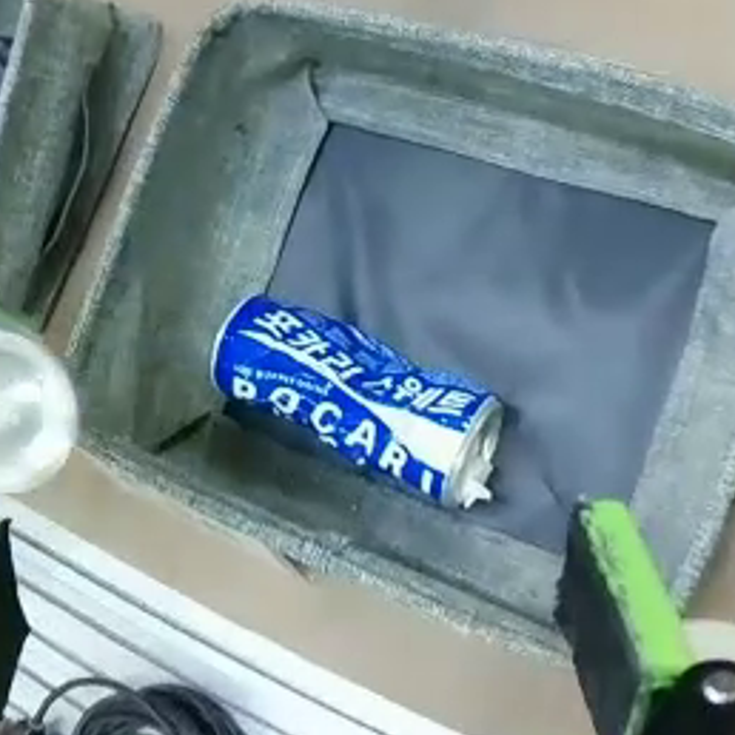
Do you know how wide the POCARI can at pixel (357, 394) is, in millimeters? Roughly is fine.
around 51 mm
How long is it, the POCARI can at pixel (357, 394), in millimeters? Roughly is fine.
around 136 mm
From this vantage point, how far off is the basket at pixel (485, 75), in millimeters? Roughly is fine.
around 434 mm
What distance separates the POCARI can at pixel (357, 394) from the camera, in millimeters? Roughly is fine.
around 439 mm
